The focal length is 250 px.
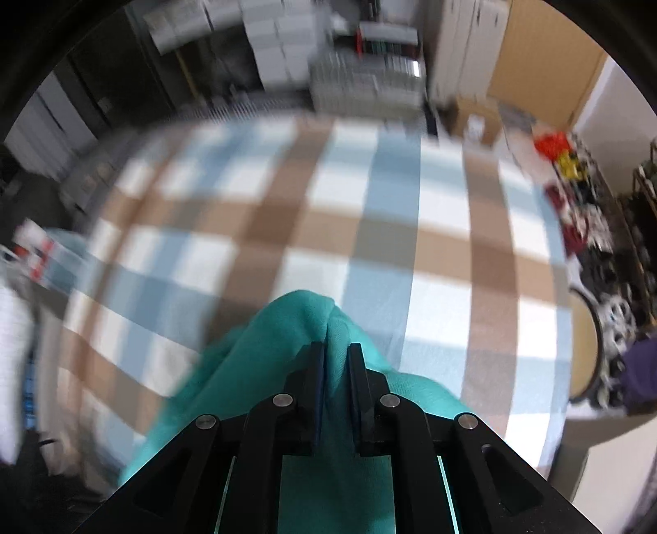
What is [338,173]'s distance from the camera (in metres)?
0.276

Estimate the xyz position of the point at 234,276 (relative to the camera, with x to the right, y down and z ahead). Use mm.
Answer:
(-97, -8, 230)

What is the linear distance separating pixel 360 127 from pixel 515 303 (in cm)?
30.3

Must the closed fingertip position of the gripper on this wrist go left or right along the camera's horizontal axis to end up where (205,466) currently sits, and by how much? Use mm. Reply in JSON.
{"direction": "left", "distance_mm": 36}

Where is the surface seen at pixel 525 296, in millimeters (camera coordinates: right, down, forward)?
(199, 12, 211)

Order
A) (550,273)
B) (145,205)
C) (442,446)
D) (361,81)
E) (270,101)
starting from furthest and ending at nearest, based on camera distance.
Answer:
(270,101) → (361,81) → (145,205) → (550,273) → (442,446)

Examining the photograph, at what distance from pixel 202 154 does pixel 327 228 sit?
0.245m

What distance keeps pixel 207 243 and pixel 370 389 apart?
23.5cm

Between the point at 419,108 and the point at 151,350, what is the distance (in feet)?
3.510

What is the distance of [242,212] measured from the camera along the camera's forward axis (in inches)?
10.25

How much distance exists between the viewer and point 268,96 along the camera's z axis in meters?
1.029

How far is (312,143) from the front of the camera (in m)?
0.300

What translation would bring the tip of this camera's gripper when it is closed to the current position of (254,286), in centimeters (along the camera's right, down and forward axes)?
(-7.5, -3.5, 9.6)

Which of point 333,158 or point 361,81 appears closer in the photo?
point 333,158

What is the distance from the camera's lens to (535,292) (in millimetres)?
211

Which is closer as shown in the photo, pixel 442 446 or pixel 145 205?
pixel 442 446

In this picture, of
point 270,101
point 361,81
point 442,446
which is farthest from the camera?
point 270,101

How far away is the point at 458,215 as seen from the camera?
250 mm

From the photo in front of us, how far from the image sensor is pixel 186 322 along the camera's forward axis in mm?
214

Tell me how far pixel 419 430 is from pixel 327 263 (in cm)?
18.2

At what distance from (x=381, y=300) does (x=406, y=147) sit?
0.220 m

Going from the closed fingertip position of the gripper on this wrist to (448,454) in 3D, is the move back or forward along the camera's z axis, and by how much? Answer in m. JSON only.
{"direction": "back", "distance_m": 0.069}

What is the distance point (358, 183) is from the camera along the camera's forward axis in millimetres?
269

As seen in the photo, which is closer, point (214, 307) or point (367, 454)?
point (367, 454)

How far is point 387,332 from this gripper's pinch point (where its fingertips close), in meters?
0.087

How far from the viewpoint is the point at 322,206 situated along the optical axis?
0.847ft

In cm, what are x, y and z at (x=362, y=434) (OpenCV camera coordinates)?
(0.9, 4.6, 6.7)
